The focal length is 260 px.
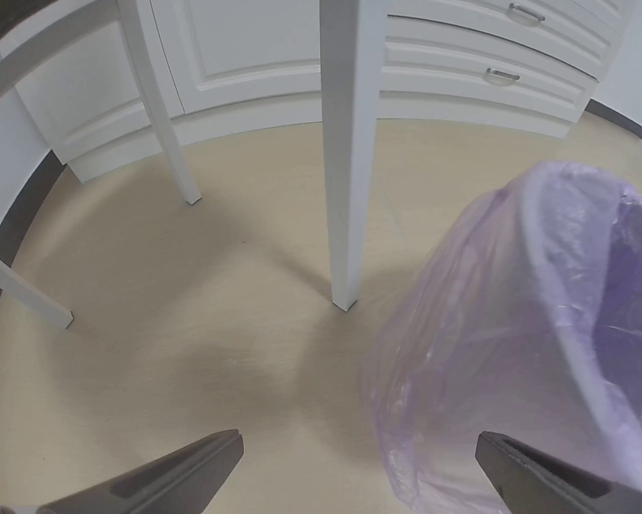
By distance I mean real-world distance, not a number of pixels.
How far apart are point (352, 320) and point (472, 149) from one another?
0.560 m

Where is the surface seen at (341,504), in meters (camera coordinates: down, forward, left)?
(0.258, 0.196, -0.013)

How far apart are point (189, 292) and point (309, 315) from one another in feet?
0.619

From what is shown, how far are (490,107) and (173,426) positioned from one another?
1.009 metres

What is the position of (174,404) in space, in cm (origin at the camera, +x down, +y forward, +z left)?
(17.6, 27.4, 19.3)

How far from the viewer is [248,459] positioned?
23.3 centimetres

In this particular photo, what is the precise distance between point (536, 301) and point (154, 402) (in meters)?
0.399

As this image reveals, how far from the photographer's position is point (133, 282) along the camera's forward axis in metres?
0.398

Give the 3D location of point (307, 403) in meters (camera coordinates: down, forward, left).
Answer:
(0.166, 0.268, 0.019)

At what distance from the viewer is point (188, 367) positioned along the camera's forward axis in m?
0.304

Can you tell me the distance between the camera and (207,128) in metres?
0.632

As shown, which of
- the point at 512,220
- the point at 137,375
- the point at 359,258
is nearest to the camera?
the point at 512,220

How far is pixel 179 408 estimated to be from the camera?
271 millimetres

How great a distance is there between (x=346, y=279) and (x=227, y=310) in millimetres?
180

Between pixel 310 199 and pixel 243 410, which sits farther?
pixel 310 199

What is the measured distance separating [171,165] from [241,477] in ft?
1.572

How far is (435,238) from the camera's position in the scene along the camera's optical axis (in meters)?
0.407

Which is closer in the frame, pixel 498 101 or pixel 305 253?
pixel 305 253

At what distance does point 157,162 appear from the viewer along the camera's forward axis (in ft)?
2.052

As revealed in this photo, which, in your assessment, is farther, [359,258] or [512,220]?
[359,258]

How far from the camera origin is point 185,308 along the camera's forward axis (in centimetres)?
35.7

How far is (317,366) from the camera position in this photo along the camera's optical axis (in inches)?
11.60

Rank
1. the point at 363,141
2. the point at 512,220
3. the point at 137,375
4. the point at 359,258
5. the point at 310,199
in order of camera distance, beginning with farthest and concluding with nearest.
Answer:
the point at 310,199, the point at 137,375, the point at 359,258, the point at 363,141, the point at 512,220
